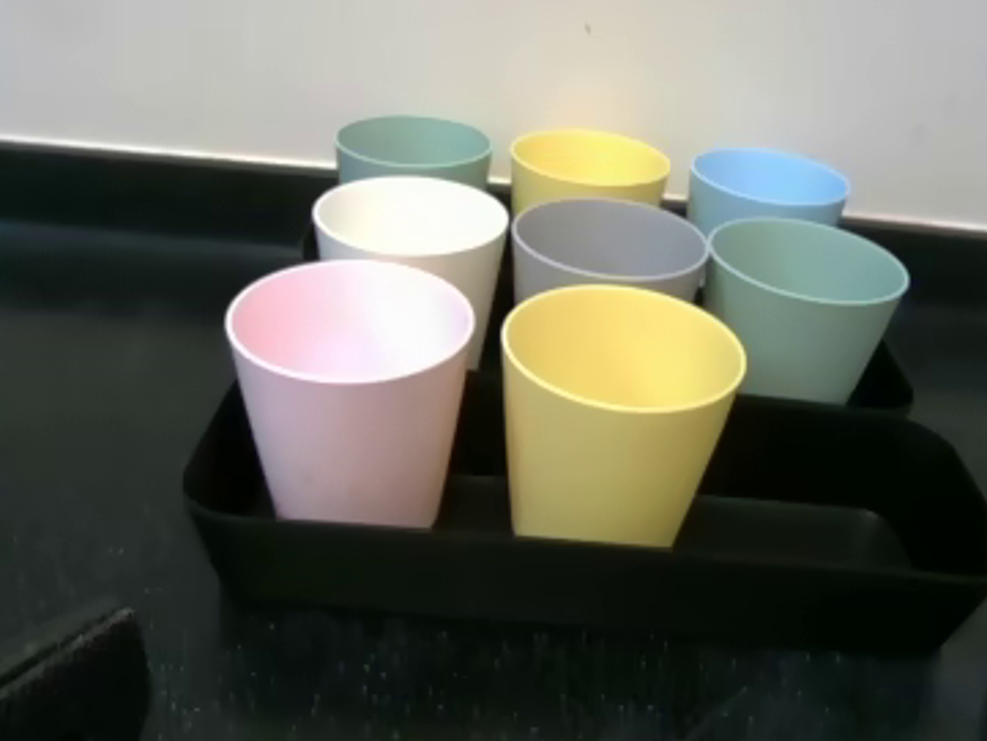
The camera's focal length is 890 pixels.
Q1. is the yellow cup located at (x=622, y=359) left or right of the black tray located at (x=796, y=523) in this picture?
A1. left

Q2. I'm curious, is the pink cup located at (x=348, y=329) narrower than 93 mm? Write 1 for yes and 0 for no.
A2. 1

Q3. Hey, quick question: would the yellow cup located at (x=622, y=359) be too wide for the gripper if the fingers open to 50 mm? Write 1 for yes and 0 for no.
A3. 1

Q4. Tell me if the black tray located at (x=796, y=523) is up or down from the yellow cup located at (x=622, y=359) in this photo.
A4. down

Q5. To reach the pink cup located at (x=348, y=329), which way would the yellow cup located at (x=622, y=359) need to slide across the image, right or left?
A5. left

